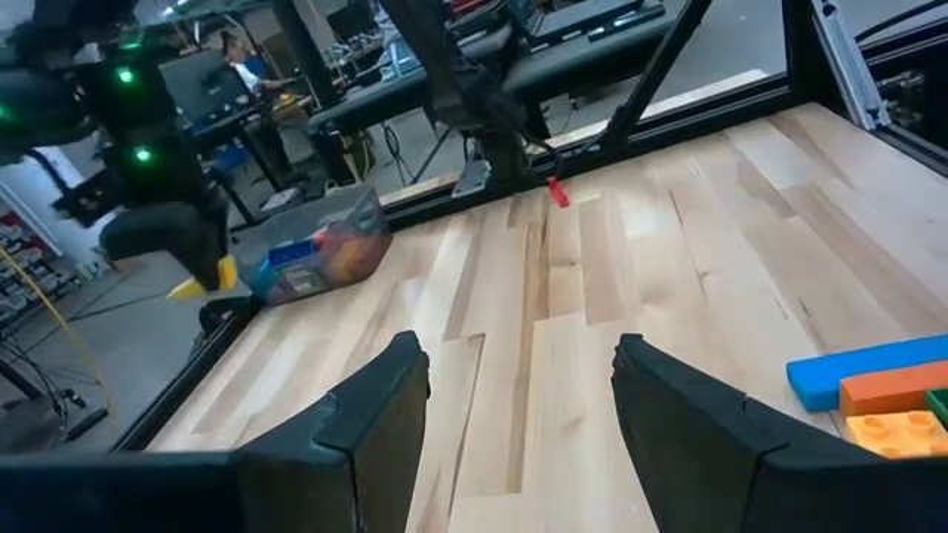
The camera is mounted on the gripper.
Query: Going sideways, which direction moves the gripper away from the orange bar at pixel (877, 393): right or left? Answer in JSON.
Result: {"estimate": "left"}
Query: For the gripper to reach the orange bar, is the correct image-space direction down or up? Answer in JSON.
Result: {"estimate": "down"}
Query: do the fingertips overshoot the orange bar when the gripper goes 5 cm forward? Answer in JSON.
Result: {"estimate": false}
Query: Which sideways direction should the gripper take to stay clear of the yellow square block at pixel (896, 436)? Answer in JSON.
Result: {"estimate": "left"}
